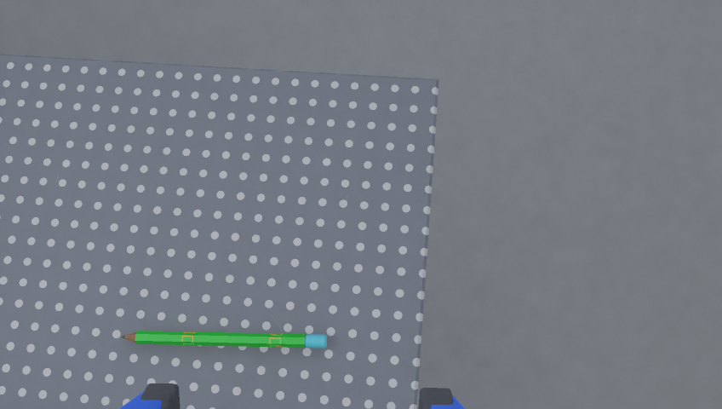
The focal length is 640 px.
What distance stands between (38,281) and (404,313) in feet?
0.826

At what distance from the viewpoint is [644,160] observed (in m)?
1.200

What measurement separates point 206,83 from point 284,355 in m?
0.201

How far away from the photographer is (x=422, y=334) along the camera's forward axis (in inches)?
45.59

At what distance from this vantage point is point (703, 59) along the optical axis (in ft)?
4.054

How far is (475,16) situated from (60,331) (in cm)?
106.5

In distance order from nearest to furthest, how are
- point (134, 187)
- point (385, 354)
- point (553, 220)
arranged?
point (385, 354) < point (134, 187) < point (553, 220)

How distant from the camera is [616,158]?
1205mm

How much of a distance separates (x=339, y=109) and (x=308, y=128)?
0.025 m

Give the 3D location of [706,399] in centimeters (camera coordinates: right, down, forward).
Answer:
(59.8, 33.7, 110.4)

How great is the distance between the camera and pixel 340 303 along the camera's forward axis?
42.2 cm

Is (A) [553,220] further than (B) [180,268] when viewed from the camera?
Yes

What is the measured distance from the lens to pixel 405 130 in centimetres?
44.5

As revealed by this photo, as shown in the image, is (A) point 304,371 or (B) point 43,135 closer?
(A) point 304,371

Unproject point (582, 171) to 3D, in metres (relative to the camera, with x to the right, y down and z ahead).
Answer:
(0.418, -0.062, 1.203)

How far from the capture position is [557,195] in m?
1.197

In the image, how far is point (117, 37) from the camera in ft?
4.351

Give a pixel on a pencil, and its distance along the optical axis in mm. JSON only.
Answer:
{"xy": [228, 339], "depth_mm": 414}
